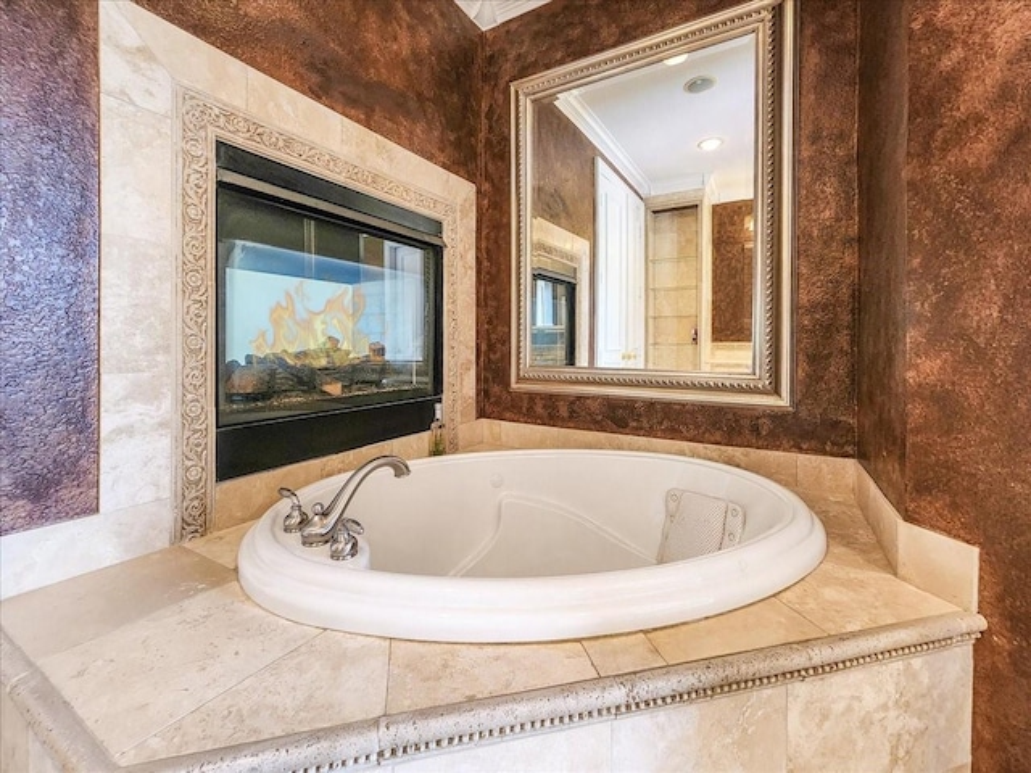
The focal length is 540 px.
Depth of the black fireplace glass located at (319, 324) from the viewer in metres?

1.49 m from the camera.

